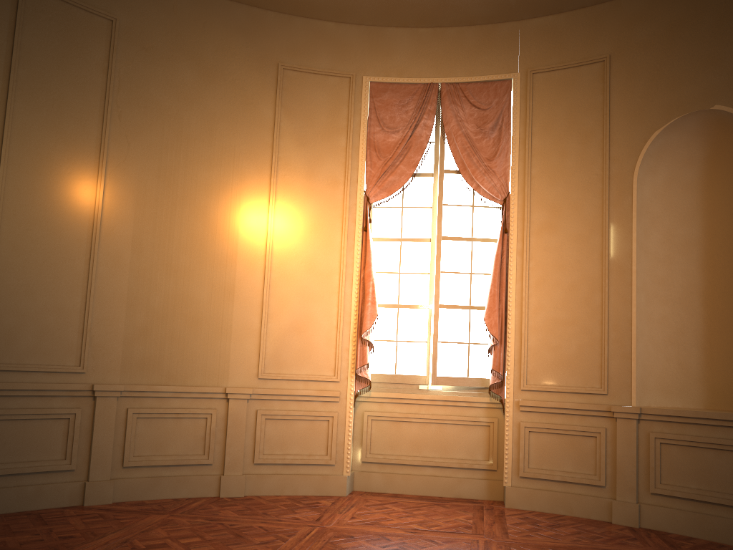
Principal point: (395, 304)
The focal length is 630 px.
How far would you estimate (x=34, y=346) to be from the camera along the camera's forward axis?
14.9 ft

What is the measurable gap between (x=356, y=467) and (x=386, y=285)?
1676 millimetres

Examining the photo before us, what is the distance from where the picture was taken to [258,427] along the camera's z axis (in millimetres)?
5346

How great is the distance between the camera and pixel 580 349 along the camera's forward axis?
16.9 feet

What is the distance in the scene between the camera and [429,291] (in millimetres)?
5802

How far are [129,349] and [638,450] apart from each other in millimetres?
4011

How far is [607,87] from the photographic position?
5.27 meters

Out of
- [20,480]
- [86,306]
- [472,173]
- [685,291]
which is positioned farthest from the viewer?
[472,173]

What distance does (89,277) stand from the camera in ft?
15.8

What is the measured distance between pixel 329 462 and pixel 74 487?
1.95 meters

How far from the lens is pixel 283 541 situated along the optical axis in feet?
13.0

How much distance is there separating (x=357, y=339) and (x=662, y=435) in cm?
256

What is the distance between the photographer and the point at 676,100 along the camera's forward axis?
16.2ft

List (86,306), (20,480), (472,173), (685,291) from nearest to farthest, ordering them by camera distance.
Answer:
1. (20,480)
2. (86,306)
3. (685,291)
4. (472,173)

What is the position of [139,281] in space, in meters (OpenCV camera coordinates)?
(-2.03, -0.18, 5.05)

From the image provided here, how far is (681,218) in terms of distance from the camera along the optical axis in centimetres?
519

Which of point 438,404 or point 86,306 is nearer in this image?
point 86,306

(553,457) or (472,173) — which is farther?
(472,173)

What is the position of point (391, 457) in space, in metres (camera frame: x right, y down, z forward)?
(-0.04, 1.37, 5.69)

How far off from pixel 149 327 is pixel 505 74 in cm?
375

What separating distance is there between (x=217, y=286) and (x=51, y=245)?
4.14 ft

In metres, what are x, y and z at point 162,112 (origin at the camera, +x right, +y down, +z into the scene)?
(-1.93, -1.58, 5.23)

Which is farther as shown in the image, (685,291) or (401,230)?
(401,230)
